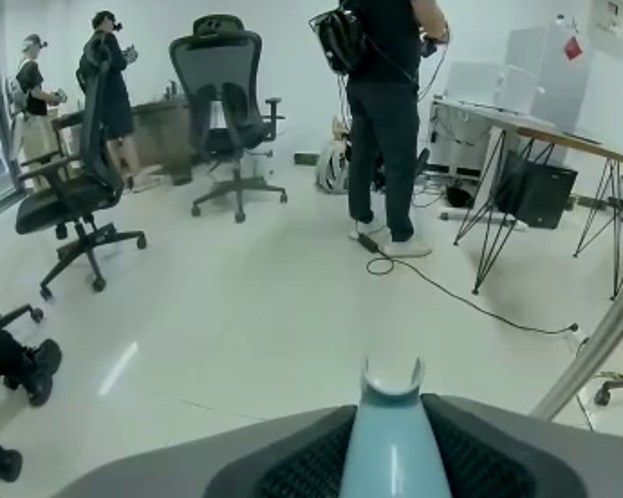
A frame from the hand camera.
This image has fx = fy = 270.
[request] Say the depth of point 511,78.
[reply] Its depth is about 1049 millimeters.
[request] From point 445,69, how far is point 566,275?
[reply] Somewhere around 1958 millimeters.
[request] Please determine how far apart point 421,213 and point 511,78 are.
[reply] Approximately 1005 millimeters.
